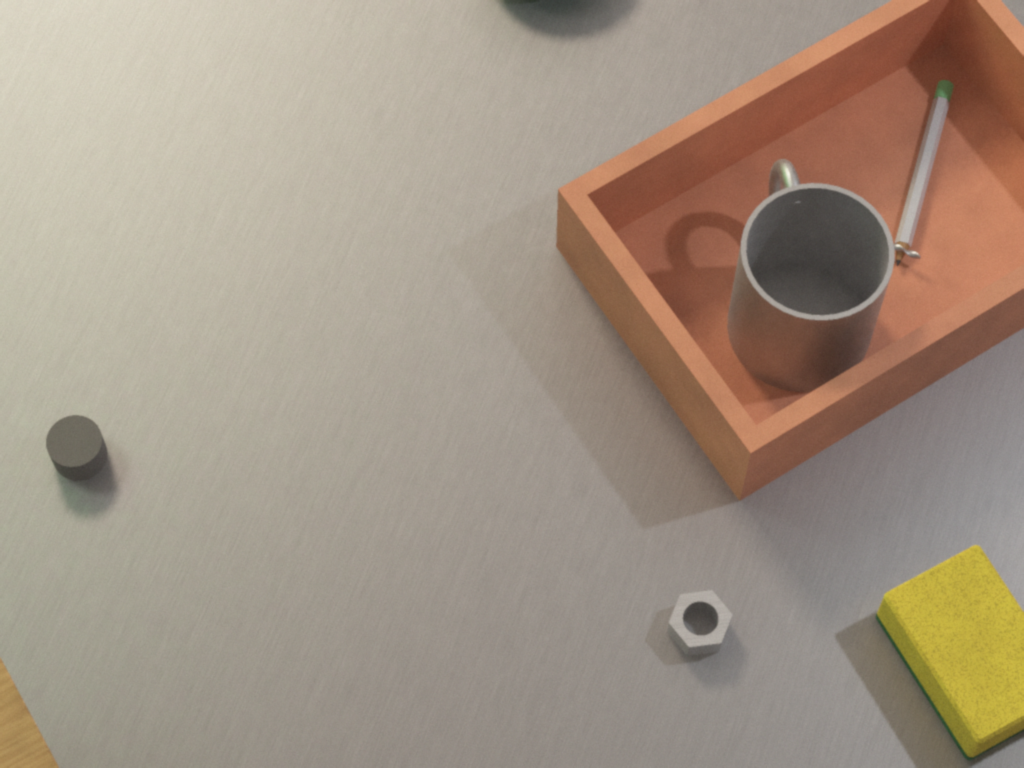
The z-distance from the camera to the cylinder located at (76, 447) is five feet.
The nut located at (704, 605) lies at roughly five feet from the camera.
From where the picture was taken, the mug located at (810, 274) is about five feet away.
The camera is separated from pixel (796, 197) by five feet.
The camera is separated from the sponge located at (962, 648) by four feet.
